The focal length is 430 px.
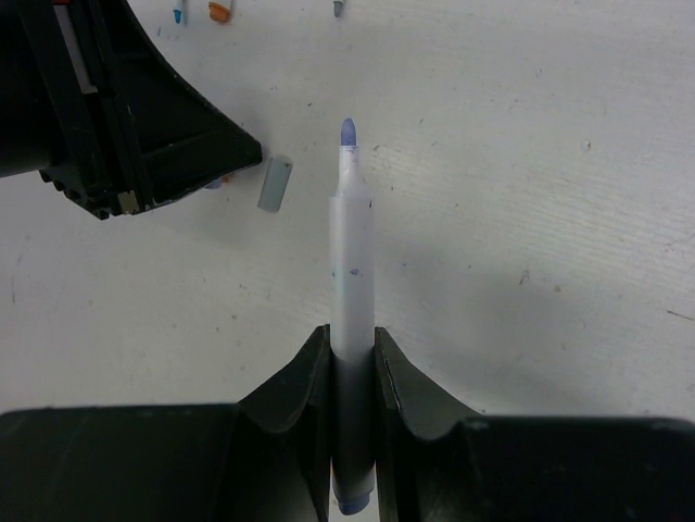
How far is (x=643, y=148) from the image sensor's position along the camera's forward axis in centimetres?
18.3

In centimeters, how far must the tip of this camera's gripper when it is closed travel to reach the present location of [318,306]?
9.6

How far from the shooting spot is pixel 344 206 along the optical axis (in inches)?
4.34

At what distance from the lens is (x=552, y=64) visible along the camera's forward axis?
0.197 meters

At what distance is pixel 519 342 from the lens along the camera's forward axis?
0.202 meters

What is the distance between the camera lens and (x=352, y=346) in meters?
0.114

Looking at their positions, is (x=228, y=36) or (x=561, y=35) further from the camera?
(x=228, y=36)

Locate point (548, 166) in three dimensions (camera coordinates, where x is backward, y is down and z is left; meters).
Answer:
(-0.197, -0.047, -0.089)

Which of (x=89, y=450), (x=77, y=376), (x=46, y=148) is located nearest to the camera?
(x=89, y=450)

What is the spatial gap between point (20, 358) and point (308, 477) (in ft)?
1.311

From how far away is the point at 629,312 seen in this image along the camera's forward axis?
184 millimetres

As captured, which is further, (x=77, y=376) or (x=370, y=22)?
(x=77, y=376)

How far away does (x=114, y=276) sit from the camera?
1.014 ft

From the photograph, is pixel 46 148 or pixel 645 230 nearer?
pixel 46 148

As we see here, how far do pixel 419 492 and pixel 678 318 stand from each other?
0.585 ft

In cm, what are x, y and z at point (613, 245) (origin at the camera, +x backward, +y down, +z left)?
(-18.7, -1.0, -11.3)

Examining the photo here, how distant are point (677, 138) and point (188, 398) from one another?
30.2 centimetres

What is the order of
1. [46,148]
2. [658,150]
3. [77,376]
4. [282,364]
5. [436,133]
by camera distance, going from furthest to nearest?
[77,376], [282,364], [436,133], [658,150], [46,148]

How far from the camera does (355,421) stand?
11.4 centimetres

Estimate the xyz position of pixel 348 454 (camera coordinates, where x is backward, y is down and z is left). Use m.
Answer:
(-0.115, 0.050, 0.002)

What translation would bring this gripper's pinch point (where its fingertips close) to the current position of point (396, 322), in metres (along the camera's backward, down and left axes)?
(-0.076, 0.011, -0.023)

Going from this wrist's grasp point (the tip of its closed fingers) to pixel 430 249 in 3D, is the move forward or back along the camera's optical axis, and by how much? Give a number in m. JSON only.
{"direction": "forward", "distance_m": 0.069}

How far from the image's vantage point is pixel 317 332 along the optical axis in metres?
0.139

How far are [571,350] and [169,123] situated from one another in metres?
0.212

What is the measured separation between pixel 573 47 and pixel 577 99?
0.95 inches

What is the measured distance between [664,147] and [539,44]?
0.239ft

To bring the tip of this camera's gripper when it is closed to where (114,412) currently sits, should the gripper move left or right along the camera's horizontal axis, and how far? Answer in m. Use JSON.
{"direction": "left", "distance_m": 0.018}
